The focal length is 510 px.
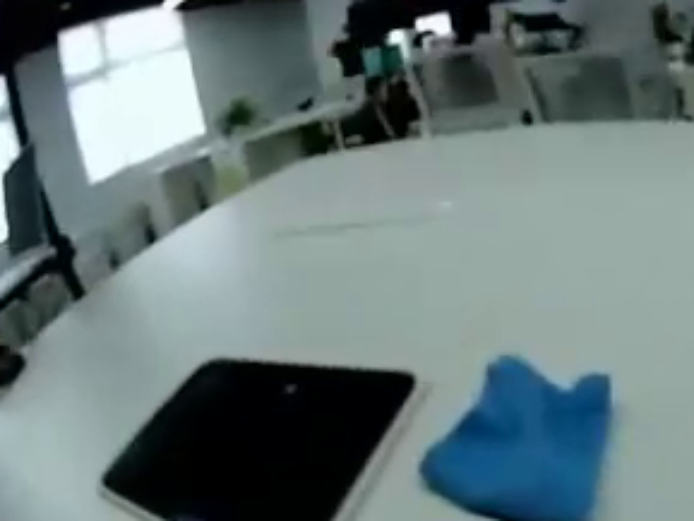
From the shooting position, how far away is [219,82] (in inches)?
227.05

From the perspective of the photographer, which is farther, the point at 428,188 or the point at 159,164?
the point at 159,164

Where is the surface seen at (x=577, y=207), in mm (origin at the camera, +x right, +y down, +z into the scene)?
(260, -67, 541)

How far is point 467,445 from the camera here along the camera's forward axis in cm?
23.6

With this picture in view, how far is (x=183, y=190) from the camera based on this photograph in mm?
5201

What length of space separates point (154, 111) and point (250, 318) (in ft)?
17.880

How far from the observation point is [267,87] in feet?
20.325

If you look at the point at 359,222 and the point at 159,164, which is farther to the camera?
the point at 159,164

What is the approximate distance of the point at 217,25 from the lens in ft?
18.705

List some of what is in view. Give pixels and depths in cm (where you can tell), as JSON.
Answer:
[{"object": "cleaning cloth", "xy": [524, 445], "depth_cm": 22.1}, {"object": "mirror", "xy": [265, 457]}]

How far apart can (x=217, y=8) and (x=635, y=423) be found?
6.627 m

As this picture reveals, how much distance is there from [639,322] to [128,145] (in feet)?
18.270

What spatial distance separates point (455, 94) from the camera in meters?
2.230

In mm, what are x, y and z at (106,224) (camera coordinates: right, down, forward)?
(-2563, -474, 4922)

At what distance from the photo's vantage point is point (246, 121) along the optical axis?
4651 mm

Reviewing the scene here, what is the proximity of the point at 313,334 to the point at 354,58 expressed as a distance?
4289 mm

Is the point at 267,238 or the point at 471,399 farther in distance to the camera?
the point at 267,238

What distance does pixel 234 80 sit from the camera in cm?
590.3
